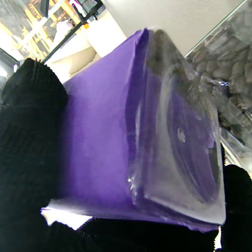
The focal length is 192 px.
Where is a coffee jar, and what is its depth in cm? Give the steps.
Location: (105, 140)
Edges: (135, 220), (159, 29)
Apparent size = sqrt((159 - 135)^2 + (220 - 29)^2) = 193 px
Real size: about 6.4 cm
Distance = focal length * real size / apparent size = 192 * 6.4 / 193 = 6.4 cm
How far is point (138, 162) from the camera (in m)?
0.05
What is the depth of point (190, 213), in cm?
6.4
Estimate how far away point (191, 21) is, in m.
0.34
